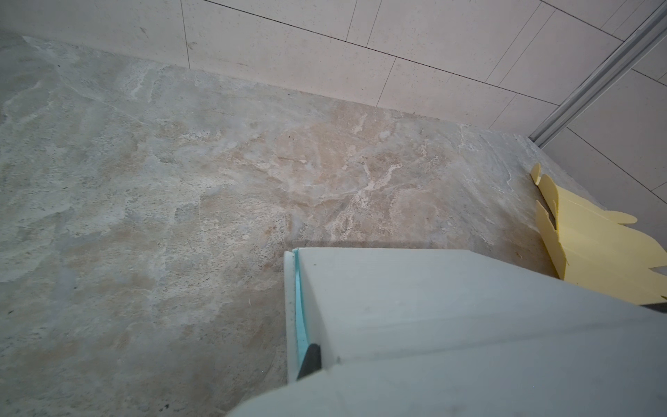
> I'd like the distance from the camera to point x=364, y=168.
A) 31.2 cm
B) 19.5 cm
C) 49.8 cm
A
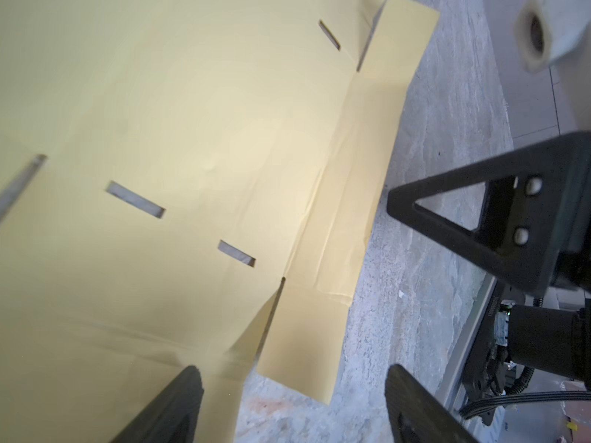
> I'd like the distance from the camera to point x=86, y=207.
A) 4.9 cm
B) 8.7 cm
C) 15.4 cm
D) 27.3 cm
B
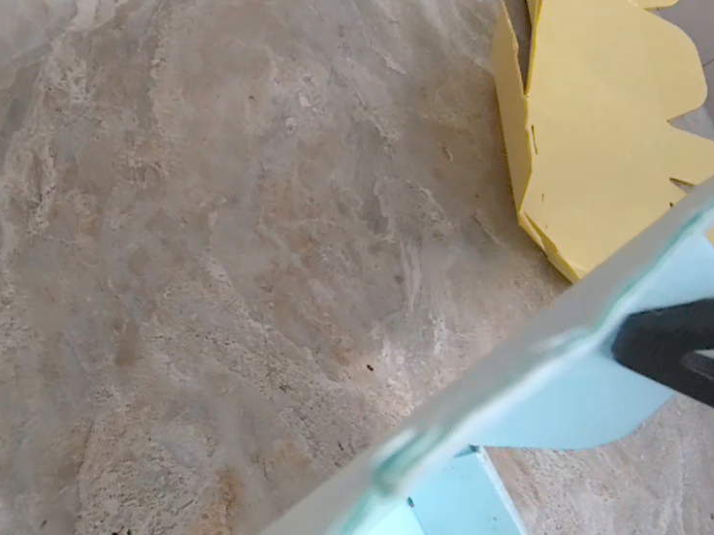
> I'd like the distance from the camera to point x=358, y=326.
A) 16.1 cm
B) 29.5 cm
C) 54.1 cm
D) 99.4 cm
B
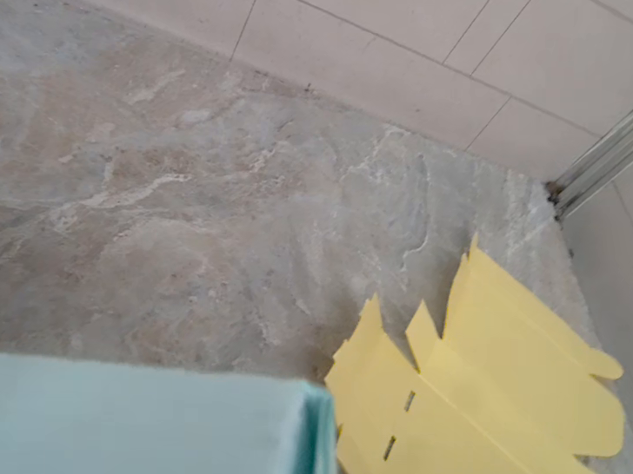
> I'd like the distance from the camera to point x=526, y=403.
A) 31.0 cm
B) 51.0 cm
B
